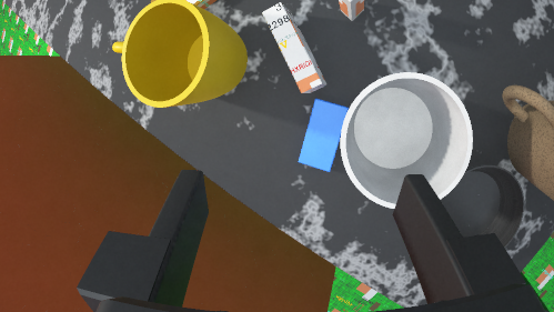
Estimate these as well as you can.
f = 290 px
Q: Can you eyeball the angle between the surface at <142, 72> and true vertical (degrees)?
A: 1°
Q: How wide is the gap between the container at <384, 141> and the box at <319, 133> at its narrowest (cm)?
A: 0.4 cm
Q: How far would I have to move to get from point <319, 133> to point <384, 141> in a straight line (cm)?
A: 5.6 cm
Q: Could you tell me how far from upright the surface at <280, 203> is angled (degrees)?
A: 90°
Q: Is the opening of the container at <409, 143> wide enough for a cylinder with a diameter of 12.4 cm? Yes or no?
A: no
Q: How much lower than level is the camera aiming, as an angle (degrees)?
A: 70°
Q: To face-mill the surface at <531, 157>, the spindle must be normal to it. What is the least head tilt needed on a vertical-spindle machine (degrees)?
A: 87°
